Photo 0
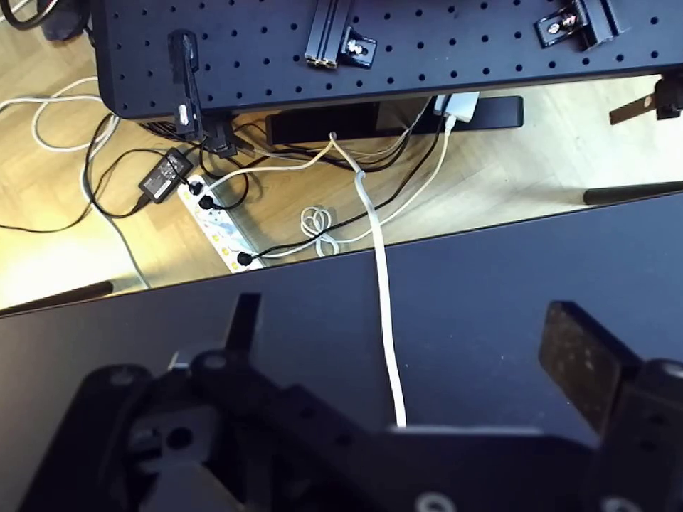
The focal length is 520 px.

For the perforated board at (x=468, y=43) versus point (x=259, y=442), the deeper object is the perforated board at (x=468, y=43).
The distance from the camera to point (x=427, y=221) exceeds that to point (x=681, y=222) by 75.7 cm.
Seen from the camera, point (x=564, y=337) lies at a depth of 15.2 cm.
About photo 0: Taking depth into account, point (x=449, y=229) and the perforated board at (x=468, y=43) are 74.4 cm apart.
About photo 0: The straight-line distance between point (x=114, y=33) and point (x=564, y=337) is 62.1 cm.
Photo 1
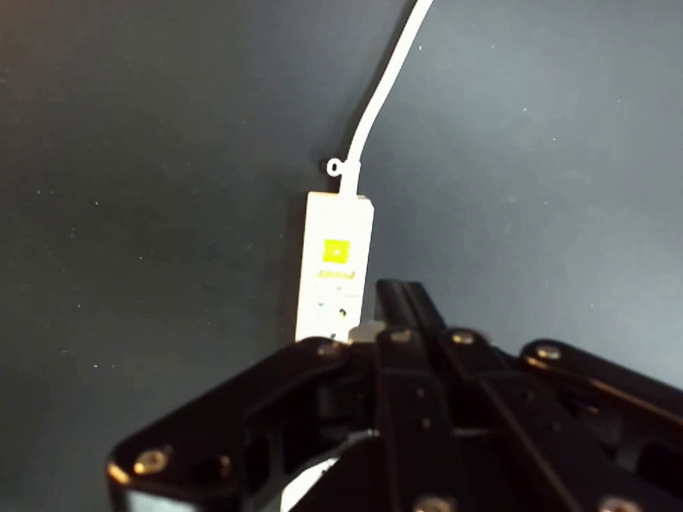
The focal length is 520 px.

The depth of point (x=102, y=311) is 44.8 cm.
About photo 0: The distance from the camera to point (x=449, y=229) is 128.9 cm.
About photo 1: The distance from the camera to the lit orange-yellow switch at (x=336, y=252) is 40.9 cm.
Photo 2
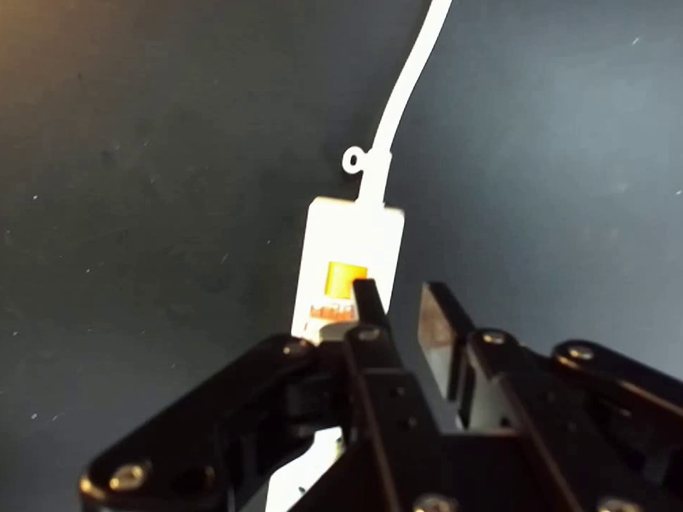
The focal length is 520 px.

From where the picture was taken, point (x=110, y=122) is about 31.0 cm away.
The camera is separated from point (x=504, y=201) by 29.9 cm.
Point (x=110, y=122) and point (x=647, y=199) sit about 31.0 cm from each other.
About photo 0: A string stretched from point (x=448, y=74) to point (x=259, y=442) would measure 55.1 cm.
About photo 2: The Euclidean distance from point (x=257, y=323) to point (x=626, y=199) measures 22.3 cm.
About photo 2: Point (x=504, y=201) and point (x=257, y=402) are 23.3 cm apart.
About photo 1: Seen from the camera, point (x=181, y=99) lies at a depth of 39.8 cm.
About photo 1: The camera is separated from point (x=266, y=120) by 41.0 cm.
